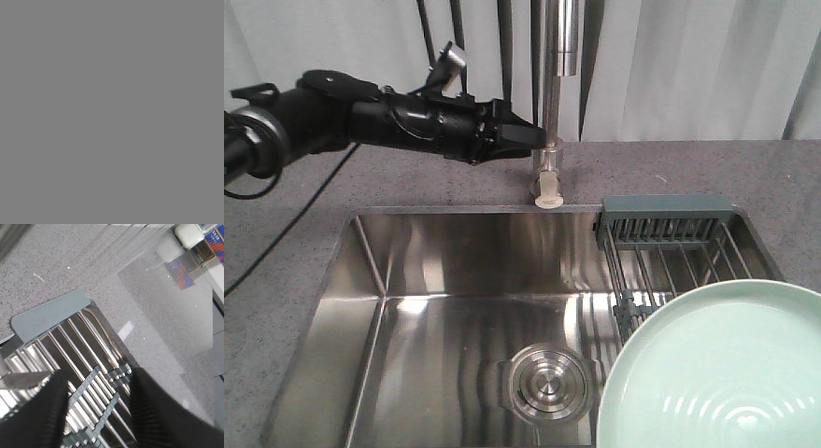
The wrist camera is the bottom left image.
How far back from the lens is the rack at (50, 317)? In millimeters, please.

367 millimeters or so.

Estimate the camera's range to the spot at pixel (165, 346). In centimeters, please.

About 64.9 centimeters.

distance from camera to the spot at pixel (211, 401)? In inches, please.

About 27.5 inches.

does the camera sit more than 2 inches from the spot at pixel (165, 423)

yes

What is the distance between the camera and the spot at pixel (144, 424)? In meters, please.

I'd estimate 0.097 meters.

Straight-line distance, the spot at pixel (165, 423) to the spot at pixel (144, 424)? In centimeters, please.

approx 2.7 centimeters

